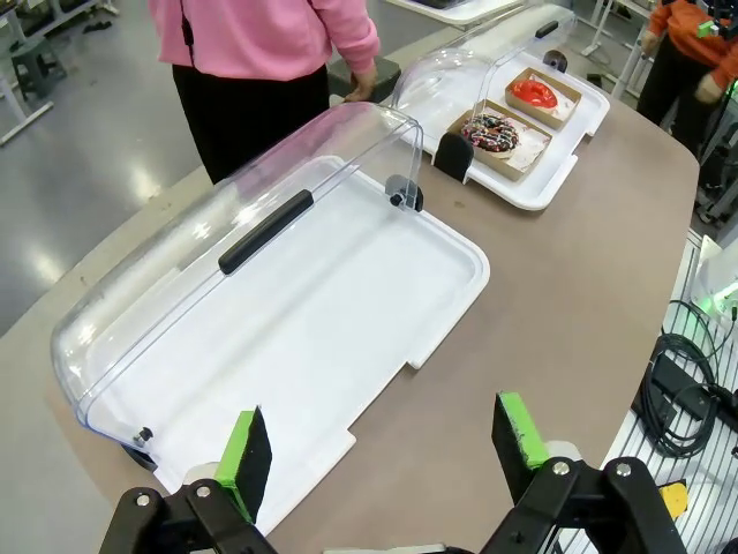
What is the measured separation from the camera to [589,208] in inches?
23.88

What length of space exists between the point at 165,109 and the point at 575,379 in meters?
2.445

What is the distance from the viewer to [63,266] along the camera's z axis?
5.118 ft

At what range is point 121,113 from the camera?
6.843 ft

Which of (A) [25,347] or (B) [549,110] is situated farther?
(A) [25,347]

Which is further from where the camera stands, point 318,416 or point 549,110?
point 549,110

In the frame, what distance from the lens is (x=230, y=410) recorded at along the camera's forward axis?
42.6 cm

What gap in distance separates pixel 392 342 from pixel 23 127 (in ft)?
10.346

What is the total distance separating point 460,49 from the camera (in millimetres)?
519

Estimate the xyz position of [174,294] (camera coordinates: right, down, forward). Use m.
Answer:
(-0.142, 0.009, 0.285)

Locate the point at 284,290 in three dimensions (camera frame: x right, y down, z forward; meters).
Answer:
(-0.103, 0.010, 0.505)

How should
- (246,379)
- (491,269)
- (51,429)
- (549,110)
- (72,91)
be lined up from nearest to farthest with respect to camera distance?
(246,379), (491,269), (549,110), (51,429), (72,91)

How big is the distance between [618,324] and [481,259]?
0.223 meters

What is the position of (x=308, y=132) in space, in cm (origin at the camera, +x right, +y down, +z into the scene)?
(-5.9, -15.0, 39.6)

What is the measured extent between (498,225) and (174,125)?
2.058 metres

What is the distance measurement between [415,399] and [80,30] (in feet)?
14.757

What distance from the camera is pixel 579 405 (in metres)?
0.451

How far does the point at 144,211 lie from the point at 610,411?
1.866 m

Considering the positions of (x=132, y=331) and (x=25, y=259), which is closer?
(x=132, y=331)

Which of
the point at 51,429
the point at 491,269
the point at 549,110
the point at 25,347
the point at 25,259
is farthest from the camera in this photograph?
the point at 25,259

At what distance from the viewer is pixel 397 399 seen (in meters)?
0.450

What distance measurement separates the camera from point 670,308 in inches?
27.17

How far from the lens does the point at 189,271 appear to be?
29.4cm
